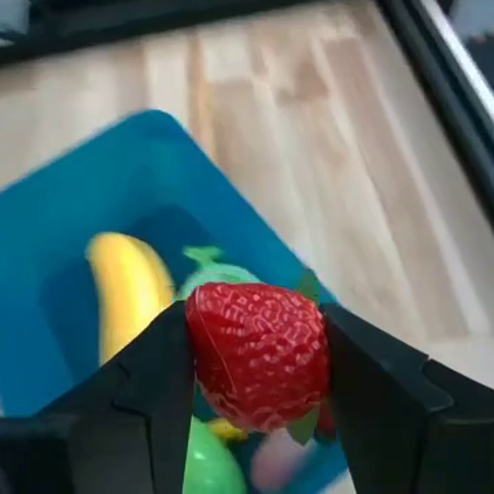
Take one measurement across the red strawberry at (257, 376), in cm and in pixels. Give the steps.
Real size ≈ 3.1 cm
Endpoints: (257, 284), (257, 430)
Size in pixels = 430 - 284 = 146 px
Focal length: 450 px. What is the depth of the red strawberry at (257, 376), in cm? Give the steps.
Distance = focal length · real size / size in pixels = 450 · 3.1 / 146 = 9.6 cm
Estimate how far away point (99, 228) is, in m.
0.27
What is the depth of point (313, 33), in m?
0.34
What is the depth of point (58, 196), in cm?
23.6
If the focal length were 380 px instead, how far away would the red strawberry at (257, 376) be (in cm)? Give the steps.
Distance = focal length · real size / size in pixels = 380 · 3.1 / 146 = 8.1 cm
